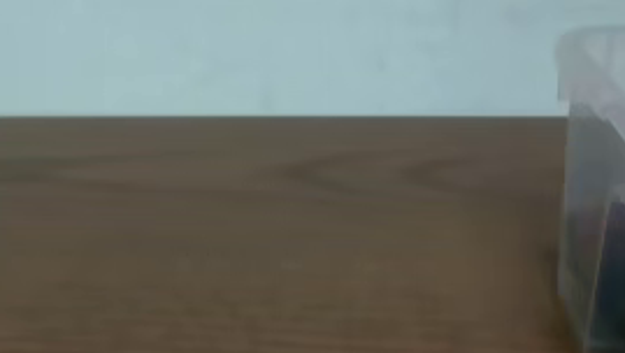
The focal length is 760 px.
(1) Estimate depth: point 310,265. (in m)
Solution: That's 0.431 metres.
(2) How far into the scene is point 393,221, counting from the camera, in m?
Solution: The depth is 0.473 metres.
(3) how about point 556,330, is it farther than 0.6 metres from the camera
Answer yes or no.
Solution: No
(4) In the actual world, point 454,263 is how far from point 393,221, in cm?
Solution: approx 5.7 centimetres
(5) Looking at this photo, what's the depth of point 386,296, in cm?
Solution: 40.3 centimetres, roughly.
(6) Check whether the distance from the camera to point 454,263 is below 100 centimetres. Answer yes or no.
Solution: Yes
